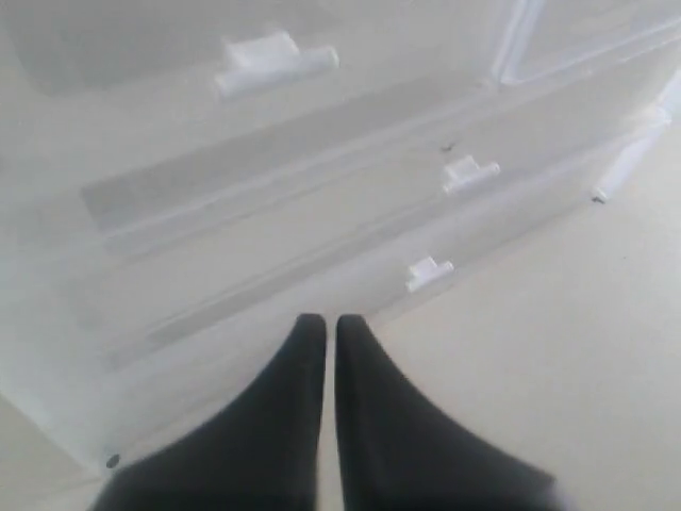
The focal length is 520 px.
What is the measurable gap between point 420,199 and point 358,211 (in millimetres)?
38

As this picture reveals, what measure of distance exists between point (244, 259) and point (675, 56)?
255mm

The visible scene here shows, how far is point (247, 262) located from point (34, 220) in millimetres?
80

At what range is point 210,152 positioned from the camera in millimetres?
148

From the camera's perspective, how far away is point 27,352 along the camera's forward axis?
165 millimetres

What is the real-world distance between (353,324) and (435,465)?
0.052 m

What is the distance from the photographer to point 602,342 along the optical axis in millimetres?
300

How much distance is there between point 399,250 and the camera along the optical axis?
0.267 m

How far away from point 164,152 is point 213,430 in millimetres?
88

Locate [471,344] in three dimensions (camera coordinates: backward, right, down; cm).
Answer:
(-29.3, 7.4, 6.3)

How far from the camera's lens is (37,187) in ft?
0.420

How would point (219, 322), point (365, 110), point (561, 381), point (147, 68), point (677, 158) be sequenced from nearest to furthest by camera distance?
point (147, 68) → point (365, 110) → point (219, 322) → point (561, 381) → point (677, 158)

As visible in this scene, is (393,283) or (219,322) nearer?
(219,322)

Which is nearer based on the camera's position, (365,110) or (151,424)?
(365,110)

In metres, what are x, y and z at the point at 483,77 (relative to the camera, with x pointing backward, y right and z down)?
(-0.193, 0.053, -0.057)

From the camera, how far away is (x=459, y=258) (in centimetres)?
32.2

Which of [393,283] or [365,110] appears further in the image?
[393,283]

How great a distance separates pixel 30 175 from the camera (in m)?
0.125

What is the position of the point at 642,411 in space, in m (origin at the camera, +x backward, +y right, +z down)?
(-0.277, 0.159, 0.094)

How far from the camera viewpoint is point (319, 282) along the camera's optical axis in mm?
244

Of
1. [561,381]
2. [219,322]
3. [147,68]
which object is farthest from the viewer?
[561,381]

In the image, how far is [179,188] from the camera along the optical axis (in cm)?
15.2

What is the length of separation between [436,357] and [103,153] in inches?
8.31
